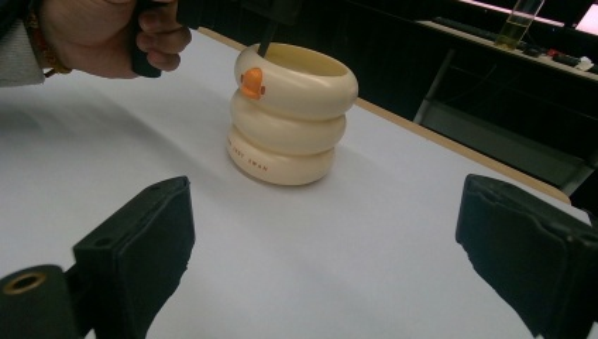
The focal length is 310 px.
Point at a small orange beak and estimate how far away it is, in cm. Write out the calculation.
Position in the image: (251, 88)
Opposite edges: (252, 68), (252, 98)
Size in pixels = 98 - 68 = 30 px
True size ≈ 2.1 cm
Distance = focal length × true size / size in pixels = 310 × 2.1 / 30 = 21.7 cm
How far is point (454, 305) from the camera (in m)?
0.208
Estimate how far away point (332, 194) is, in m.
0.279
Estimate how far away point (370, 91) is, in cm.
173.7
